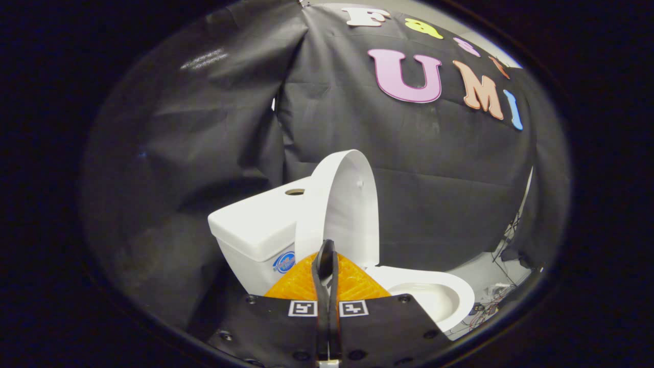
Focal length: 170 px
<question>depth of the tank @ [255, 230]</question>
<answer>6.6 inches from the camera.</answer>
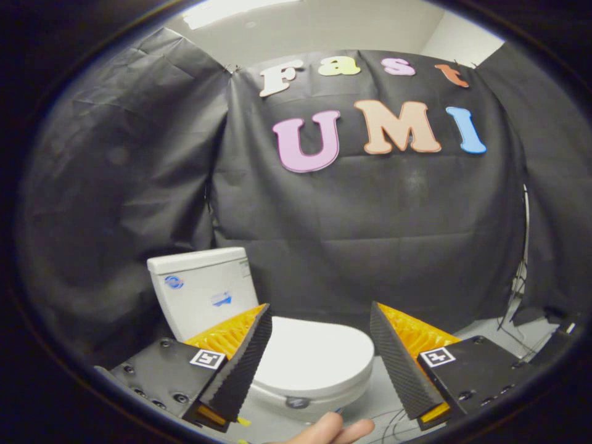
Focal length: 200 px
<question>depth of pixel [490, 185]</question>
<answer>20.8 inches from the camera.</answer>
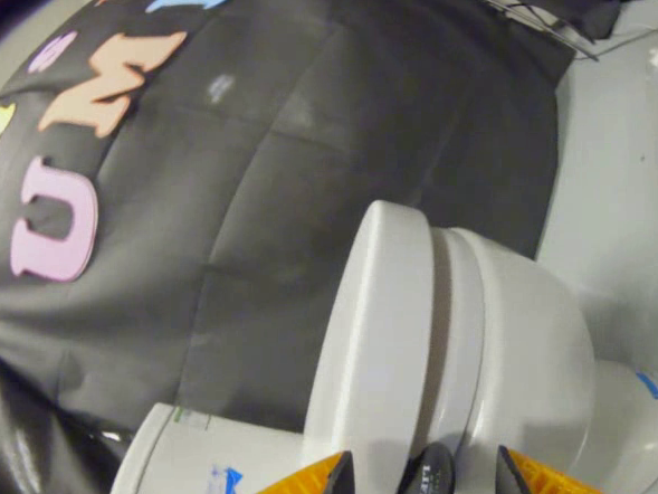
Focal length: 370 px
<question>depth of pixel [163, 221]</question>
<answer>27.8 inches from the camera.</answer>
